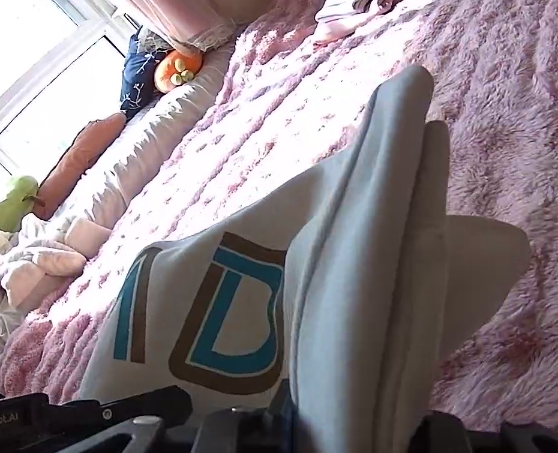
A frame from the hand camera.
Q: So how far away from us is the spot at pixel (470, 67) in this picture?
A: Approximately 58 cm.
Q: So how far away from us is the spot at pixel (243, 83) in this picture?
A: Approximately 145 cm.
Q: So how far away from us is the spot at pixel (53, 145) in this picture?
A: Approximately 198 cm.
